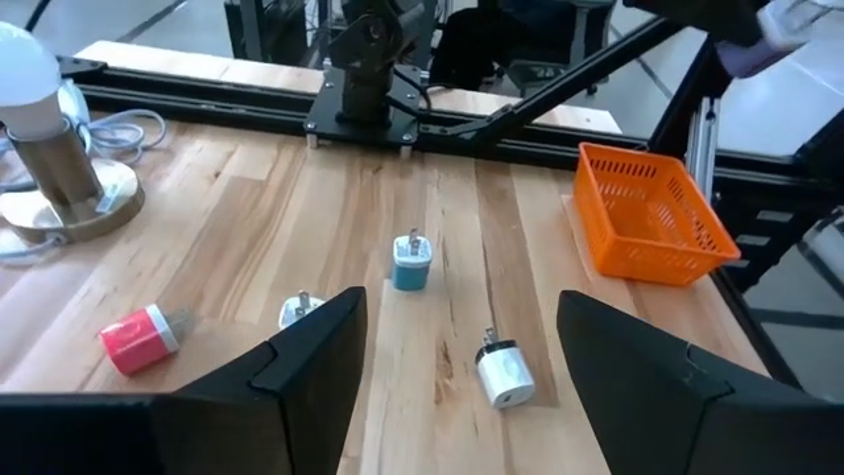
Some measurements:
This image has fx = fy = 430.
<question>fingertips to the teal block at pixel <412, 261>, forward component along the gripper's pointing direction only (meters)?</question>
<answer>0.213 m</answer>
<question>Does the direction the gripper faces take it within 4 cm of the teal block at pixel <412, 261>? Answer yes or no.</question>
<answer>no</answer>
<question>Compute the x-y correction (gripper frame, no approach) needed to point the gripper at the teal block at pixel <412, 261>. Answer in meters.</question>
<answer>left 0.021 m, down 0.074 m</answer>
